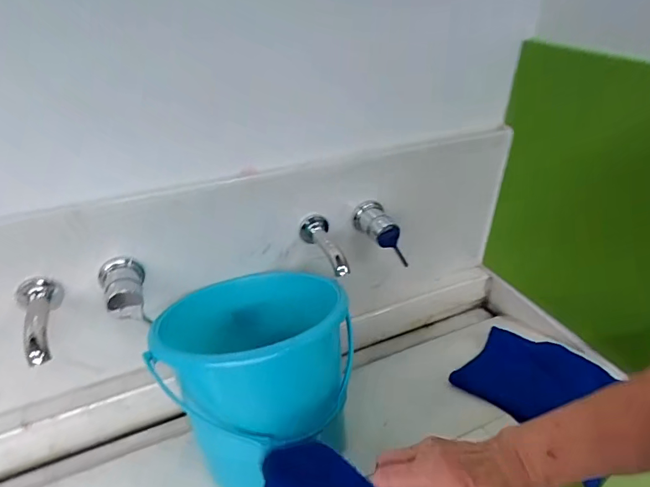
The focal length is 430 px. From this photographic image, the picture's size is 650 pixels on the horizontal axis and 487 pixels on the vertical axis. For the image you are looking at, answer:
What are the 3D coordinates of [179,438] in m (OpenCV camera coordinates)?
(-0.234, 0.313, 0.692)

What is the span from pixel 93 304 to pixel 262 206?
0.955 ft

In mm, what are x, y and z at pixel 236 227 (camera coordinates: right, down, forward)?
(-141, -25, 688)

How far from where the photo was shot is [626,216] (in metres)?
0.891

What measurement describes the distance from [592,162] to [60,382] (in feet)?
3.241

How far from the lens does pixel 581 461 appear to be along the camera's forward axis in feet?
1.210

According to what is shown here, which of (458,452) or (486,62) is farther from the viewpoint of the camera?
(486,62)

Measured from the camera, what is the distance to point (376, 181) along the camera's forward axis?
2.456 feet

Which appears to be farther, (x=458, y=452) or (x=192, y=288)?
(x=192, y=288)

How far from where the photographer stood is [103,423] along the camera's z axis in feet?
2.238

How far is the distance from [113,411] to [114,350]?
0.105 metres

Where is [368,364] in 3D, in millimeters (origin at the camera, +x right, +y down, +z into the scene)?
(86, 238, 852)

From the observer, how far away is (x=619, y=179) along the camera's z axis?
855 mm

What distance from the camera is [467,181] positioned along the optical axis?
828 mm

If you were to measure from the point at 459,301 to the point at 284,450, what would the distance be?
60.4 centimetres

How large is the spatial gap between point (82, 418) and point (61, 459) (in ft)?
0.242

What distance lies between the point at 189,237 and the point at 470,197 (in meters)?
0.539

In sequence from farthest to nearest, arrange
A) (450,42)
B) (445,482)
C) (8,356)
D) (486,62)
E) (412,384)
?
(412,384)
(486,62)
(8,356)
(450,42)
(445,482)

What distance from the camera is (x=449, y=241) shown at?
893mm

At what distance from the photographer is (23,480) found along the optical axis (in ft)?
2.090

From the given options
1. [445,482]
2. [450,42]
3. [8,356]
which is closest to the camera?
[445,482]

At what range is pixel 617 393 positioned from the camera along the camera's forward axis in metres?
0.405

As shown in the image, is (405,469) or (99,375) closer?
(405,469)
